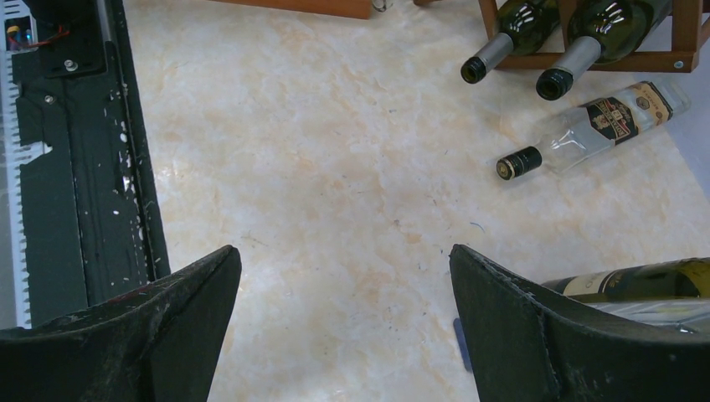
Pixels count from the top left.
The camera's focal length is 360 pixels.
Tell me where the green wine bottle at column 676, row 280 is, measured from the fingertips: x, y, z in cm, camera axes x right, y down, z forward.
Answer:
[24.4, 3.7, 11.8]
